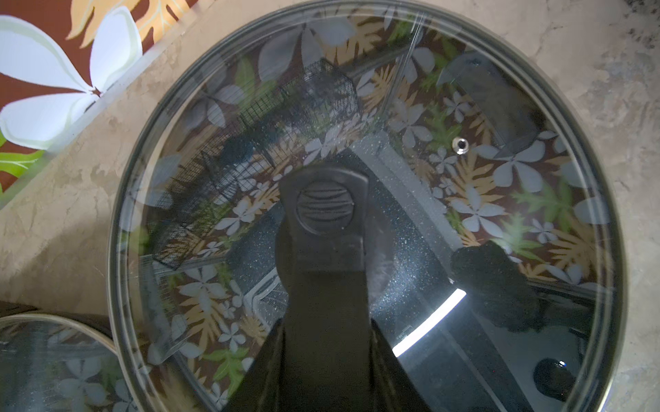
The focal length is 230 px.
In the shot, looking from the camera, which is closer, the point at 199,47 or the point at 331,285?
the point at 331,285

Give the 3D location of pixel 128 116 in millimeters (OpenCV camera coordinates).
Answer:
(-253, -103, 293)

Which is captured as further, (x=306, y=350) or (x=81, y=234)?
(x=81, y=234)

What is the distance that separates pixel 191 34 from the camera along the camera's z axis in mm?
291

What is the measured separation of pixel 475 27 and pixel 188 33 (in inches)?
12.68

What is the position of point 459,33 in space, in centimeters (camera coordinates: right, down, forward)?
(8.3, -10.1, 14.6)

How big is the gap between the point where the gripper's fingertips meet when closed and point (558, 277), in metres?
0.16

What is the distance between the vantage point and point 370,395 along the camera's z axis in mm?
65

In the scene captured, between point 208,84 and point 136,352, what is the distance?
176 mm

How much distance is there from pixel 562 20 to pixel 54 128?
622 millimetres

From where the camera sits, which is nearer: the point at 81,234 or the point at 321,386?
the point at 321,386

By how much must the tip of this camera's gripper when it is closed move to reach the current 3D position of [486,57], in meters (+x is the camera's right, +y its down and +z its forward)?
(0.101, -0.137, 0.051)

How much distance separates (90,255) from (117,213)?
211 mm

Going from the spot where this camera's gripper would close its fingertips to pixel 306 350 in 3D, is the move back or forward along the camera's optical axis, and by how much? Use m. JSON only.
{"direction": "back", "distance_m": 0.022}

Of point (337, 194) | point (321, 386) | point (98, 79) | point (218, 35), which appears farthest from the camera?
point (98, 79)

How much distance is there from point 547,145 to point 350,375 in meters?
0.17

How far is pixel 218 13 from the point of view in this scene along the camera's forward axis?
0.29 metres

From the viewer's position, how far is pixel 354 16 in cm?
15.6

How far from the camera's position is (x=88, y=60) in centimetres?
29.2

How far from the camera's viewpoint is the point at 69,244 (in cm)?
29.2

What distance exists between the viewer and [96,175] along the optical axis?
29.4 centimetres

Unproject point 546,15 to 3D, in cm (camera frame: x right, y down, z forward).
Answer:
(21.3, -17.0, 22.4)

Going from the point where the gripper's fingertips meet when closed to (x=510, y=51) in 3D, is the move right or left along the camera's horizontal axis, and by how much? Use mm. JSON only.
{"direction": "right", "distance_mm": 110}

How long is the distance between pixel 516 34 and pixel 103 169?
19.26 inches

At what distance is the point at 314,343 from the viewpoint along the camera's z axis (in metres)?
0.07

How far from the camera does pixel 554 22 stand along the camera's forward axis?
22.2 centimetres

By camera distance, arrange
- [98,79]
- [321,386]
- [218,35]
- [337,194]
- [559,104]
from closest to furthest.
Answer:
[321,386], [337,194], [559,104], [218,35], [98,79]
